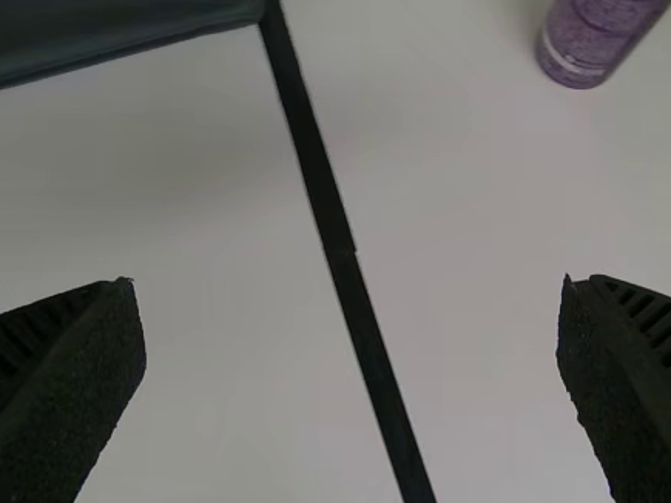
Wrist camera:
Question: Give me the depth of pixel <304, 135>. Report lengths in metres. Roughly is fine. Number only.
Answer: 0.38

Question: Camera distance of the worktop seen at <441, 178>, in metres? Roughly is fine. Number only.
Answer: 0.37

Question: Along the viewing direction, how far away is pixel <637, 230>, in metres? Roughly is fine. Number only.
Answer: 0.36

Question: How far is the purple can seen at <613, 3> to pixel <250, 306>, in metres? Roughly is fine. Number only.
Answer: 0.26

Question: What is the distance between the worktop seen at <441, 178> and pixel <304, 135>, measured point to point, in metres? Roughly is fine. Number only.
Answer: 0.09

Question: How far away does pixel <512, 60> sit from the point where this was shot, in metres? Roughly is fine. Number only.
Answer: 0.39

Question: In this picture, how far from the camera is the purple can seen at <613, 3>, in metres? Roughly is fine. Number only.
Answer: 0.30

